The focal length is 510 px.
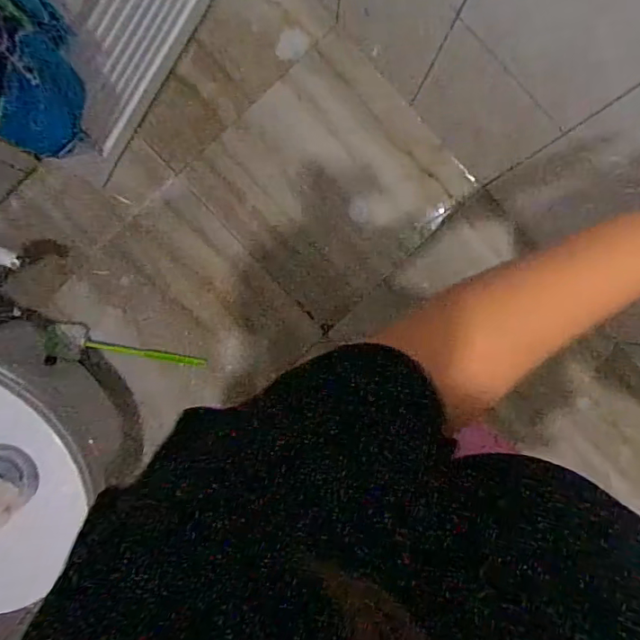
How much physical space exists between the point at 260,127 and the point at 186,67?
21.1 cm

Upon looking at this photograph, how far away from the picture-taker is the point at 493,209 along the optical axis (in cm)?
114.9

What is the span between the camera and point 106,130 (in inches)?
40.42

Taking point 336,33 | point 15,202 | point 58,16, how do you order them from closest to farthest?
point 58,16
point 15,202
point 336,33

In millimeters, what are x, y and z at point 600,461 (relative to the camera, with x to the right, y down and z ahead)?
(681, 344, 1240)

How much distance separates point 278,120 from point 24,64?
1.901ft

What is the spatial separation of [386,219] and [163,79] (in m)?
0.601

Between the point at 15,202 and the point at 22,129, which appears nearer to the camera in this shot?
the point at 22,129

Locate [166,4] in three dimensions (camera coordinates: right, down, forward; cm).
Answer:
(-30.2, -62.0, 100.4)

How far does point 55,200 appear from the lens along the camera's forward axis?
3.345 ft

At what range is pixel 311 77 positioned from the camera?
3.824 ft

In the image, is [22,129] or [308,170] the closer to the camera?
[22,129]

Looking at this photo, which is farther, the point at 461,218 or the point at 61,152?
the point at 461,218

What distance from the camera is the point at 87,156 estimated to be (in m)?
1.033

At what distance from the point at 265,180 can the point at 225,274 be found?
0.247 meters

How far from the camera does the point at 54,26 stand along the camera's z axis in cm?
74.2

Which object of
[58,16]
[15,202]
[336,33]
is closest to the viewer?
[58,16]

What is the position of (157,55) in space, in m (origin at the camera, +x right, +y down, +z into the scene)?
(-0.340, -0.554, 1.068)

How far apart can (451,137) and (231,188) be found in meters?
0.519

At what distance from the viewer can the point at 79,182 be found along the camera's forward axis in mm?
1071

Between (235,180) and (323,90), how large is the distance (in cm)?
29.1

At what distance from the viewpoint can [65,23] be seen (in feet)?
2.514

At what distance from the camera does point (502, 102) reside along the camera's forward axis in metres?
1.082
